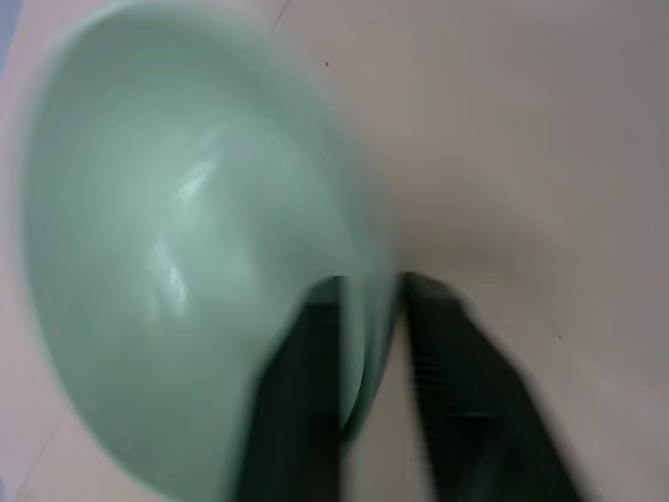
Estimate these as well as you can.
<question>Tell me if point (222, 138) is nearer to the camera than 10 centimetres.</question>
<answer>no</answer>
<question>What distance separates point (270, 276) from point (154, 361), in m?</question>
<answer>0.052 metres</answer>
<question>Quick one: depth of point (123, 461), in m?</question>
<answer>0.126 metres</answer>
